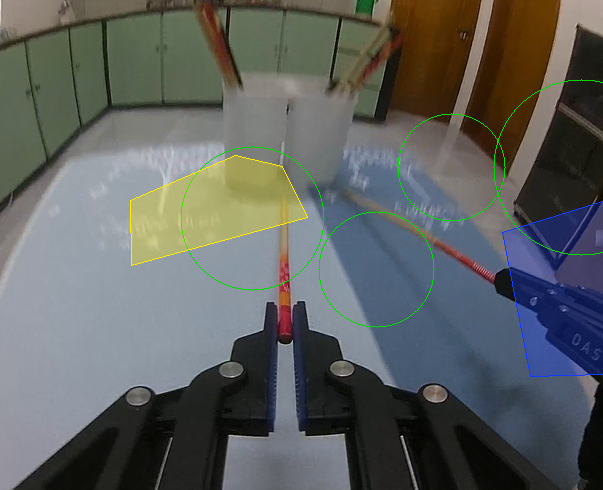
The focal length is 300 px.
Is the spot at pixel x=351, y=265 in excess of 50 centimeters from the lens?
no
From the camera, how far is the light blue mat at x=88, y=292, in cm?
21.1
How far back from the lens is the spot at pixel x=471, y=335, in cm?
23.8
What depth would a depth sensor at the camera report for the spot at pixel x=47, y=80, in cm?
97.6
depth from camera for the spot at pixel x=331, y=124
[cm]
31.8
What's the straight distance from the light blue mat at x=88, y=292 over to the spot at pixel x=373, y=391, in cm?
24.8
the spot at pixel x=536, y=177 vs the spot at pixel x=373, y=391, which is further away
spot at pixel x=536, y=177
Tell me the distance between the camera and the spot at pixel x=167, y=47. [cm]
157.1
